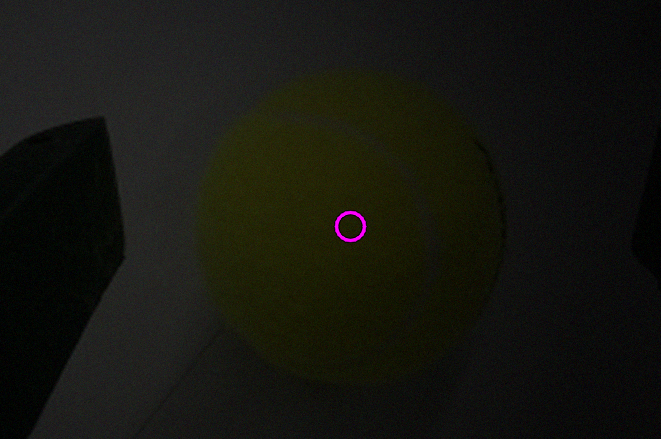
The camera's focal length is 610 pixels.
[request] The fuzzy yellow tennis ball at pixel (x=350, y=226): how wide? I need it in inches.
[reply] 2.3 inches
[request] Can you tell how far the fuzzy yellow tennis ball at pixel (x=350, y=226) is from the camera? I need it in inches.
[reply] 4.0 inches
